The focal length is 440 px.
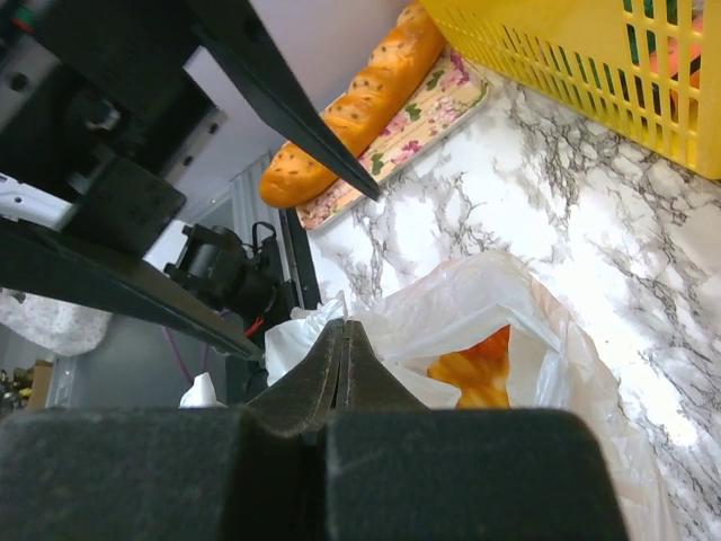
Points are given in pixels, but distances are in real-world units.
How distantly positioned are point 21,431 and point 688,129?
16.04 inches

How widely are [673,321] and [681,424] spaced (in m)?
0.08

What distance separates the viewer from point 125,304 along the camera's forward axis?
162 mm

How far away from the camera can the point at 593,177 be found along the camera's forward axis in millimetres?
421

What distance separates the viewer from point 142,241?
20.6cm

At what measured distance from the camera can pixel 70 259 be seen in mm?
151

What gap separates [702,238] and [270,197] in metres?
0.48

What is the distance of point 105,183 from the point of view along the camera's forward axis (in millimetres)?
176

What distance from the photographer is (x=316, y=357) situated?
0.11 metres

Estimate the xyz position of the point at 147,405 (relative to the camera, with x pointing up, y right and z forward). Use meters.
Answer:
(-0.194, -0.318, 0.645)

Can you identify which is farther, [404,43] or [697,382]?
[404,43]

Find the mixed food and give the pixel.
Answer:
[468, 378]

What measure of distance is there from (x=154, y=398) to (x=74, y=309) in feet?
0.82

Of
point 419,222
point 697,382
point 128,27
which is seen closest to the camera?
point 128,27

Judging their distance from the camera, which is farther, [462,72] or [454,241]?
[462,72]

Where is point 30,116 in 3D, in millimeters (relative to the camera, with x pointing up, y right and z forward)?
(54, -115, 151)

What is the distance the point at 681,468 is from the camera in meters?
0.30

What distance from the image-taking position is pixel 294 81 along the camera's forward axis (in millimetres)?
168
